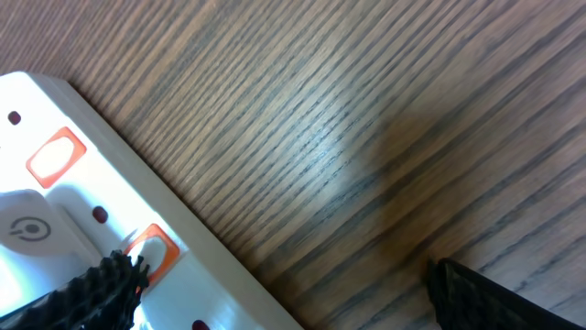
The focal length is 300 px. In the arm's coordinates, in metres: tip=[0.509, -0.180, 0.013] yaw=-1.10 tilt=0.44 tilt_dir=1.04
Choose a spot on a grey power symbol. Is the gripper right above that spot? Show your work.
Grey power symbol: at (35, 232)
Going straight down, the gripper lands at: (302, 252)
Offset right in the picture ≈ -0.071 m
Offset up in the picture ≈ 0.015 m
Picture right, in the arm's axes = (cos(yaw), sin(yaw)) = (cos(-1.10), sin(-1.10)) = (0.454, -0.891)
Picture up, in the arm's axes = (-sin(yaw), cos(yaw)) = (0.891, 0.454)
Move = offset right * picture right + offset up * picture up = -0.071 * (0.454, -0.891) + 0.015 * (0.891, 0.454) = (-0.019, 0.070) m
Target = tip + move = (0.509, -0.180) + (-0.019, 0.070) = (0.490, -0.110) m
Distance to move = sqrt((-0.019)^2 + 0.070^2) = 0.073 m
Lined up (within 0.02 m)? 0.073 >= 0.02, so no
